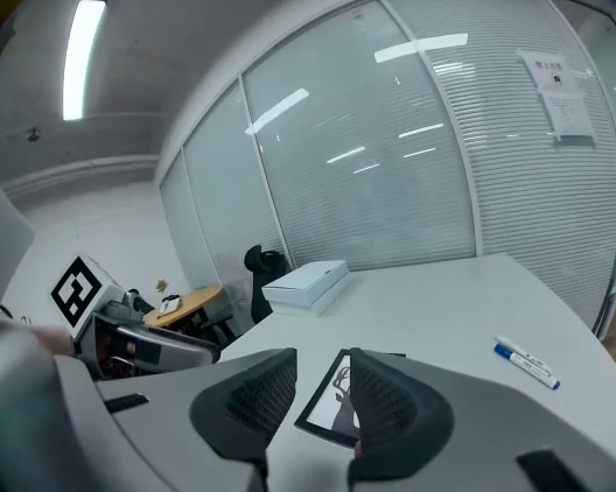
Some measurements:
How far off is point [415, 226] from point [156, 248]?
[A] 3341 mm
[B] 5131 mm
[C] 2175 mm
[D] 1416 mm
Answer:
[A] 3341 mm
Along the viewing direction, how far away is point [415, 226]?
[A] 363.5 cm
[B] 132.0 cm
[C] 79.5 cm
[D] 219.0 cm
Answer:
[C] 79.5 cm
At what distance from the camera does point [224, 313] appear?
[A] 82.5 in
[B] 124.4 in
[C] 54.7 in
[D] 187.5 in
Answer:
[A] 82.5 in
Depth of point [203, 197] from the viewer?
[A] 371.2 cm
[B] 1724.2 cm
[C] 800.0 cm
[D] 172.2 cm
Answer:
[D] 172.2 cm
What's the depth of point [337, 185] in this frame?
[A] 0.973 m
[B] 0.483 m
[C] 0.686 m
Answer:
[A] 0.973 m
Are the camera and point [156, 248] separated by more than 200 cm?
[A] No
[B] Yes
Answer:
[B] Yes
